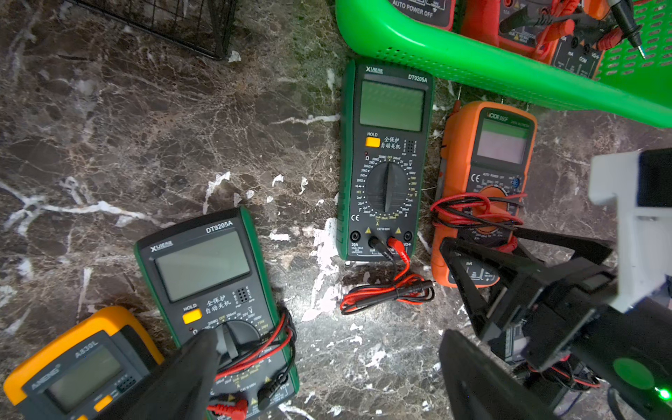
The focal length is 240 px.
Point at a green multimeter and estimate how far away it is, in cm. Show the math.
Location: (385, 163)
Edges: (341, 158), (424, 162)
Apparent size = sqrt((424 - 341)^2 + (162 - 158)^2) = 83 px
Actual size ≈ 8.1 cm
Distance = focal length * actual size / apparent size = 240 * 8.1 / 83 = 23.4 cm
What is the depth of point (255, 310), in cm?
19.8
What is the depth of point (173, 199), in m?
0.200
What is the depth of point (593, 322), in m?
0.148
